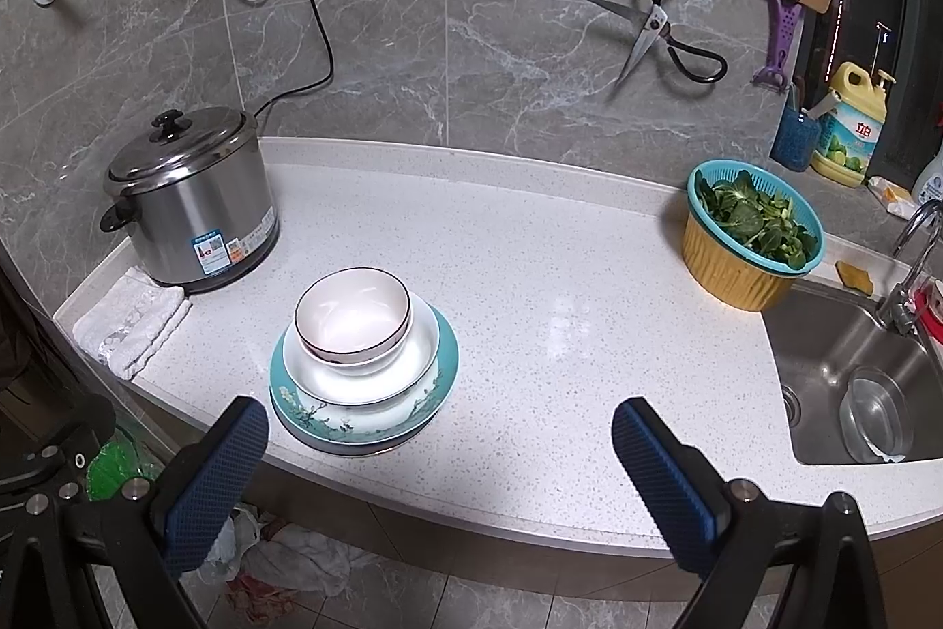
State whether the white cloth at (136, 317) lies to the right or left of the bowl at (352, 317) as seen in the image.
Left

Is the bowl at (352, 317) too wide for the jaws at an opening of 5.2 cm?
Yes

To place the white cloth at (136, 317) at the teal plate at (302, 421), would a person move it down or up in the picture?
Down

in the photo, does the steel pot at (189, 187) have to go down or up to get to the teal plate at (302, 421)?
Down

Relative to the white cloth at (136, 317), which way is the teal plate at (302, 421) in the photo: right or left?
Right

